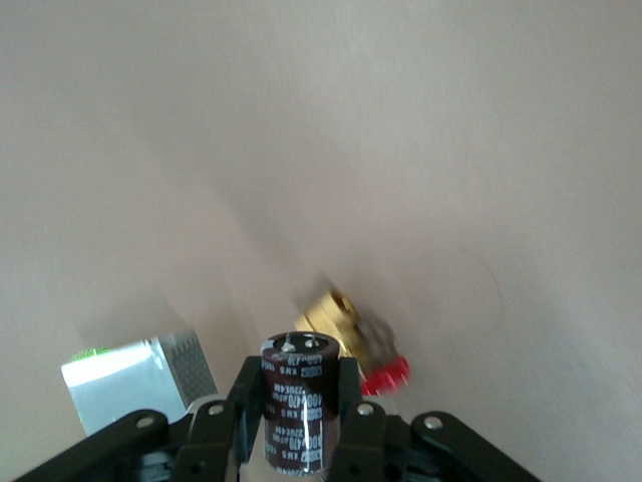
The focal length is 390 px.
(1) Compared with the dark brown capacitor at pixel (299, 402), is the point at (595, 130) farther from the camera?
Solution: yes
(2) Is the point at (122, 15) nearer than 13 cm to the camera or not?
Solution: no
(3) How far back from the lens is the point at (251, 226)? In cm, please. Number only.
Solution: 27.8
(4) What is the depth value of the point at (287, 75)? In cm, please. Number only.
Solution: 25.5
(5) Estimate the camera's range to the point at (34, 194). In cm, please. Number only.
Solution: 32.1
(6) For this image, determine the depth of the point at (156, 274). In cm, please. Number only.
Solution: 30.3
